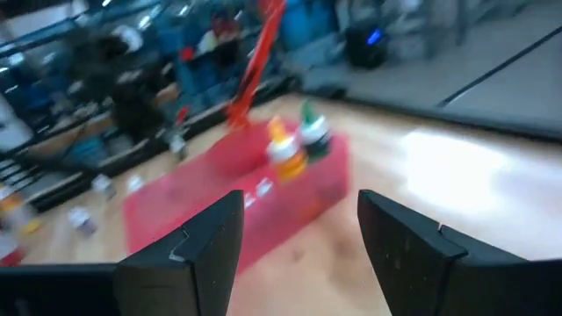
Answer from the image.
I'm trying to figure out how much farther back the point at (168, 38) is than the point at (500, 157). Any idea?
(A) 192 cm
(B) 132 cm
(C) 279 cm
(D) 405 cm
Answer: (C)
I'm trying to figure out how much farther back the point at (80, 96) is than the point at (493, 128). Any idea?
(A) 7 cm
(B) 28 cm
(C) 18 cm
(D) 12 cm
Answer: (D)
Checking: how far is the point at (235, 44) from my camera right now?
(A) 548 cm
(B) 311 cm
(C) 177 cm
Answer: (B)
